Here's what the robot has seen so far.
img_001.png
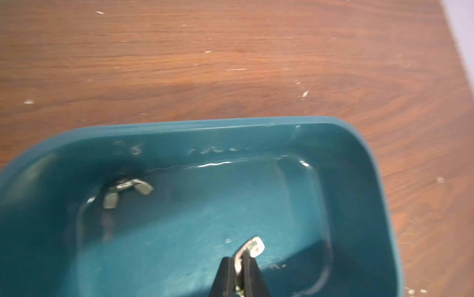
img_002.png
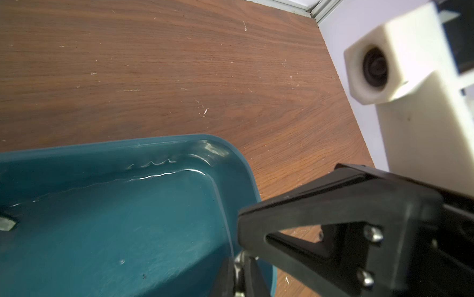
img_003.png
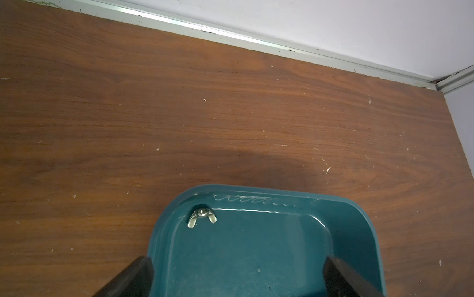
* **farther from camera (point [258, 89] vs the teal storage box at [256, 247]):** point [258, 89]
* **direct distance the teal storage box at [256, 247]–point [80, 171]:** 0.217 m
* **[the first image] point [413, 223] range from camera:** 0.259 m
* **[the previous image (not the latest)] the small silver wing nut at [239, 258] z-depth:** 0.091 m
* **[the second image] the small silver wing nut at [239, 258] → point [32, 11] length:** 0.280 m
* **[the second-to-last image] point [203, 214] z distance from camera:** 0.206 m
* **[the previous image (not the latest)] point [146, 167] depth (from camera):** 0.184 m
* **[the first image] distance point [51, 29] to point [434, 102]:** 0.548 m
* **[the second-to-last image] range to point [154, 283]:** 0.163 m
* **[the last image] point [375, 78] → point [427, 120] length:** 0.171 m
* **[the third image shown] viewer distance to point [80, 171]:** 0.193 m
